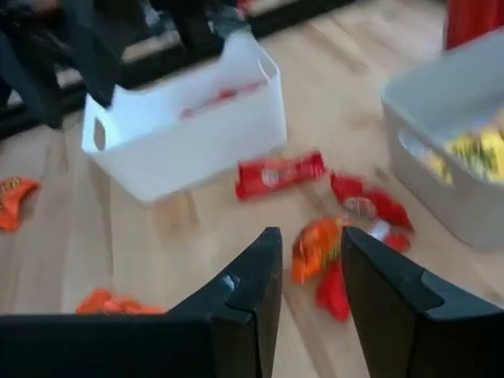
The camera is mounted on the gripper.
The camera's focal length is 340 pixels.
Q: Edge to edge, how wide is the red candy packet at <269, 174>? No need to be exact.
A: Approximately 31 mm.
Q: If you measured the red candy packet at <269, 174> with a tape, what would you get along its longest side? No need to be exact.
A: Approximately 85 mm.
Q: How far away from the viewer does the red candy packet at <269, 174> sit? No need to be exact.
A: Approximately 327 mm.
